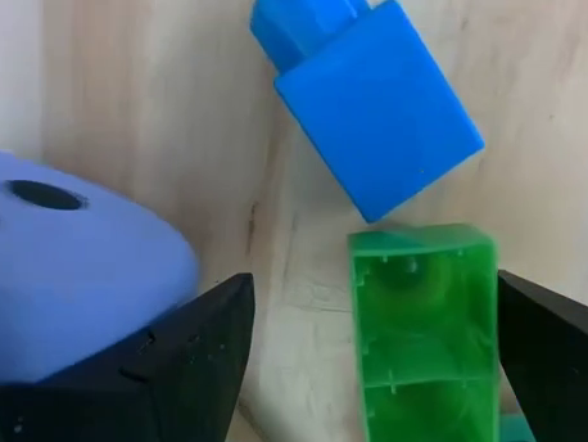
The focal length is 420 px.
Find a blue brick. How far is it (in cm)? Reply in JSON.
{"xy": [367, 104], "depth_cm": 8.9}
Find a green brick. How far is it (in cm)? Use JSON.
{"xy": [425, 335], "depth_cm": 9.7}
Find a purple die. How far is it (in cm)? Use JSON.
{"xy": [35, 278], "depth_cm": 6.6}
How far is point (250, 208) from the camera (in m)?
0.124
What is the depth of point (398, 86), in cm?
8.8
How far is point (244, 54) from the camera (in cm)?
11.6
